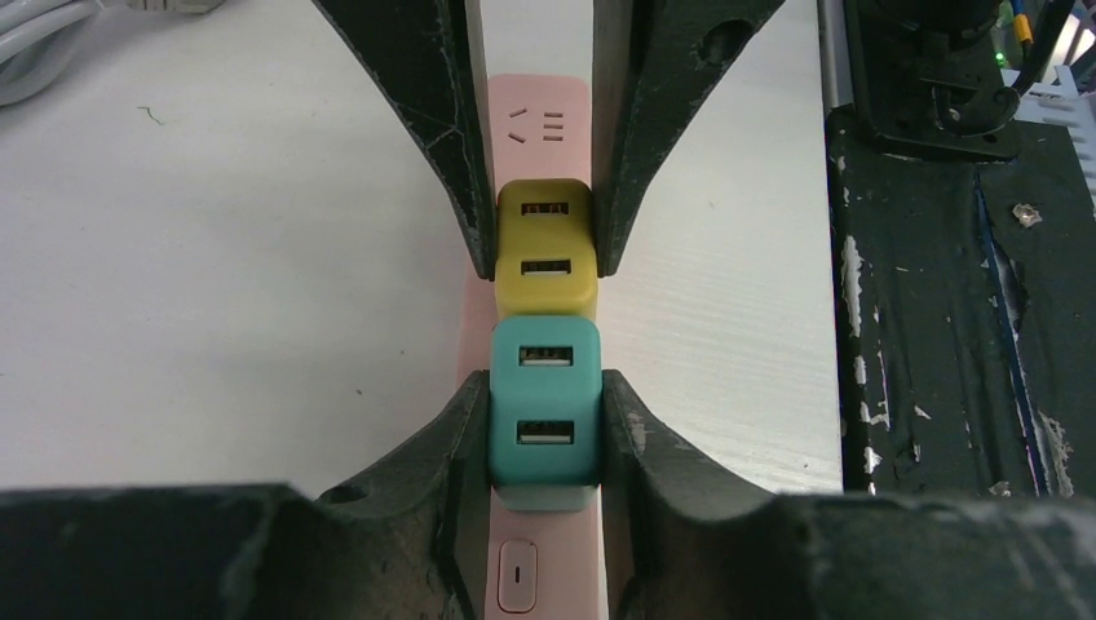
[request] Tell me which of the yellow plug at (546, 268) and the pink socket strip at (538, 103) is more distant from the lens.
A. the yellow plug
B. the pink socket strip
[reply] B
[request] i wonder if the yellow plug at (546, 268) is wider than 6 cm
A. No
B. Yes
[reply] A
